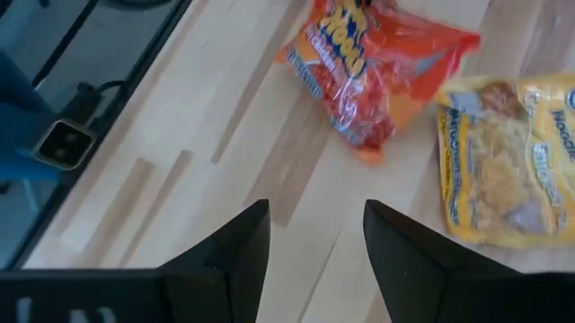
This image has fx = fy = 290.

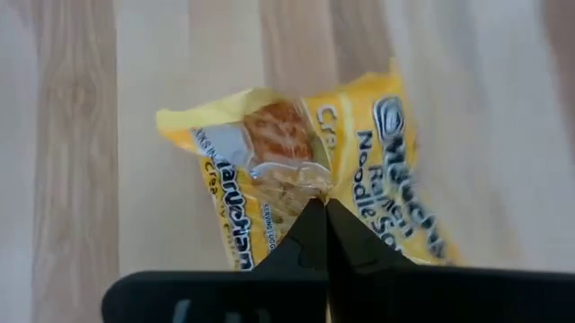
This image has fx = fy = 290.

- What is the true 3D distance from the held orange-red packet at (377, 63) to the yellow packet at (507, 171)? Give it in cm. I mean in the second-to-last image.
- 11.8 cm.
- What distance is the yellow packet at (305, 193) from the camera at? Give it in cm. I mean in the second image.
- 11.7 cm.
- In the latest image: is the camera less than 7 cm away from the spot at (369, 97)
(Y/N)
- N.
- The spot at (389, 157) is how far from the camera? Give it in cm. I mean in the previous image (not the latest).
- 25.4 cm.
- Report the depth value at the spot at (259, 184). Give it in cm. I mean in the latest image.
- 11.8 cm.
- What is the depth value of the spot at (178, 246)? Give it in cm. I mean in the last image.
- 15.6 cm.
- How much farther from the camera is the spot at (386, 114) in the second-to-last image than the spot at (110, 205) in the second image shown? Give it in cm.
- 6.4 cm.
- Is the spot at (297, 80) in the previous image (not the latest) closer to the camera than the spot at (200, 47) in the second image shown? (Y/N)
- N.
